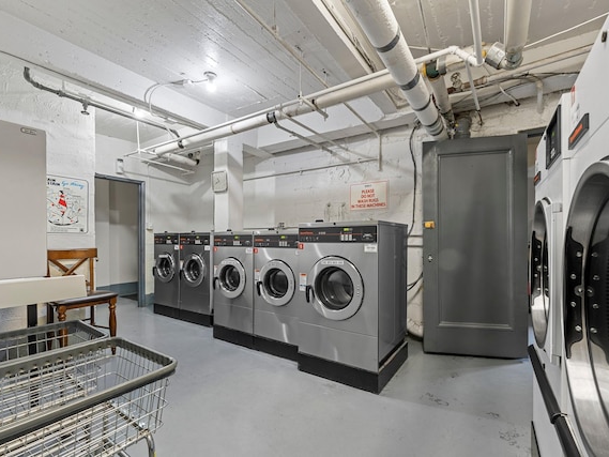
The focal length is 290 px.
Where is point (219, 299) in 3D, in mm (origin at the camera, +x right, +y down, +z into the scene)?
(-1018, 852, 3569)

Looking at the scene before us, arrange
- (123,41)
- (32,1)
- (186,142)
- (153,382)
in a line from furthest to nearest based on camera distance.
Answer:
(186,142)
(123,41)
(32,1)
(153,382)

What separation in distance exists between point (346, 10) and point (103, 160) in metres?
4.53

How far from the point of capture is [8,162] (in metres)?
1.07

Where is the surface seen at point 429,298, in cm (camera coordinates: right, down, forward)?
(133, 74, 308)

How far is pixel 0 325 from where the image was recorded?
9.13ft

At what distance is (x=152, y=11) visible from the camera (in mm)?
2227

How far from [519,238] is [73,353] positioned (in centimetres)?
338

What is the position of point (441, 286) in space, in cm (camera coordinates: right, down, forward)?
(144, 61, 305)

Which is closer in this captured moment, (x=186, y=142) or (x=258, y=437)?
(x=258, y=437)

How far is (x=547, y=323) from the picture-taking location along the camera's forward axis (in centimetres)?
118

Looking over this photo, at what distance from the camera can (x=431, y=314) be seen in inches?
120

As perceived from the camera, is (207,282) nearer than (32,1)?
No

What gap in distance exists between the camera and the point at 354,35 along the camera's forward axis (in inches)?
91.3

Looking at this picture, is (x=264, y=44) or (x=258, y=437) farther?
(x=264, y=44)

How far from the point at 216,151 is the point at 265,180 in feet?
3.30

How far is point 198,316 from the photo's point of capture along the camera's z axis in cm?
413

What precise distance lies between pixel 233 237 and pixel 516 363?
3190 millimetres

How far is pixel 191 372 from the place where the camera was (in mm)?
2643

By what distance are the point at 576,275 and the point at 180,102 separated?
389 centimetres

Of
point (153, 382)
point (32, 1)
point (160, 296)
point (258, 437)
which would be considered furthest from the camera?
point (160, 296)

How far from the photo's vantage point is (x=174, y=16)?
227 cm

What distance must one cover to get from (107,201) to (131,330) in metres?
3.17
